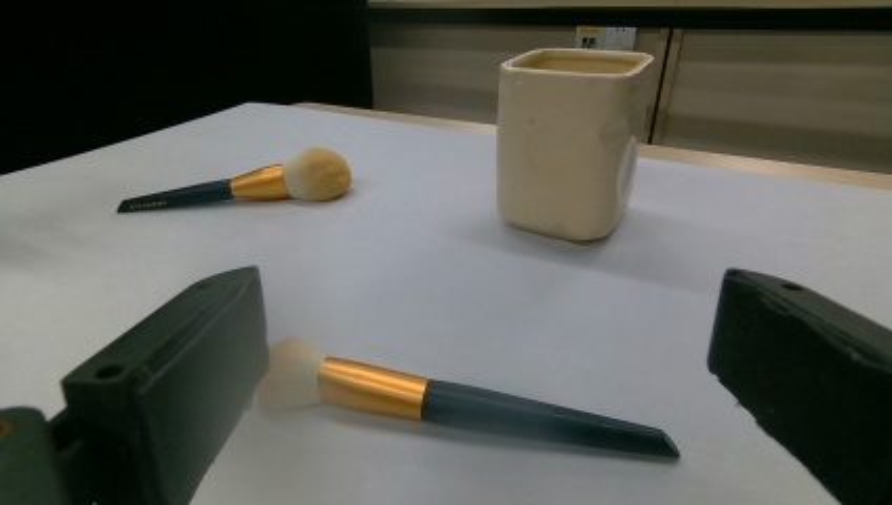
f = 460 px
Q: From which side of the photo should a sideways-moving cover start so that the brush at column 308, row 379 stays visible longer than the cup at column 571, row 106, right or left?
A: right
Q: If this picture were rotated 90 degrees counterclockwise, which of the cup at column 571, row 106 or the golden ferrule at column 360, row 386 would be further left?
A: the cup
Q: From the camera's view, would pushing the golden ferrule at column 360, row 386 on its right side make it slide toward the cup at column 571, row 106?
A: no
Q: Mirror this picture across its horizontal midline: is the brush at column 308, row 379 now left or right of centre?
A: left
